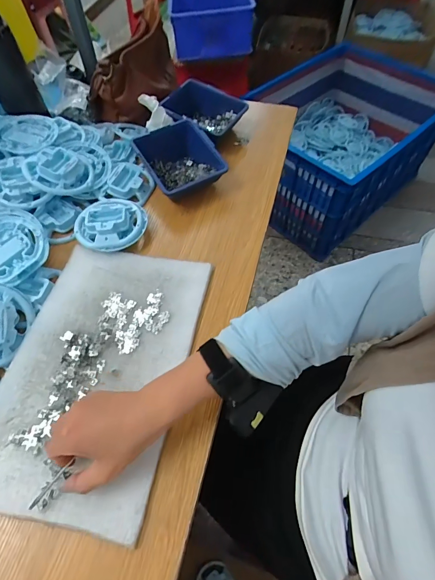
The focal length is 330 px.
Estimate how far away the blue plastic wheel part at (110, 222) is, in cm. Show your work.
Opposite edges: (74, 225), (147, 225)
Actual span ≈ 11.6 cm
Span in the image = 147 - 74 = 73 px
Distance = focal length * actual span / span in the image = 330 * 11.6 / 73 = 52.4 cm
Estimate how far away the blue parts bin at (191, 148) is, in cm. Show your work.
Opposite edges: (165, 126), (199, 189)
Actual span ≈ 12.5 cm
Span in the image = sqrt((199 - 165)^2 + (189 - 126)^2) = 72 px
Distance = focal length * actual span / span in the image = 330 * 12.5 / 72 = 57.3 cm
